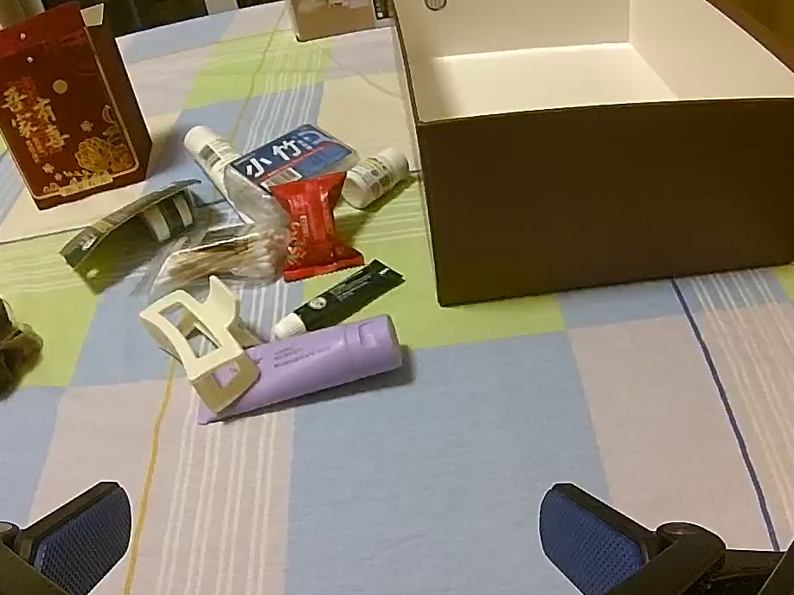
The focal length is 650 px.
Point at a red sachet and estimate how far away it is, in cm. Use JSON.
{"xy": [315, 228], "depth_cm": 40.4}
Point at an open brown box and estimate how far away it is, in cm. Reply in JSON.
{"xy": [626, 186], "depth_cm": 30.3}
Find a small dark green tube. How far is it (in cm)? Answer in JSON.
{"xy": [349, 298], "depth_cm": 37.7}
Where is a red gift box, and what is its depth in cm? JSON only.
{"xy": [64, 116], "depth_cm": 48.2}
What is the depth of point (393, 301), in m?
0.384
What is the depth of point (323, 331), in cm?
34.1
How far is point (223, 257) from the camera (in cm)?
41.3
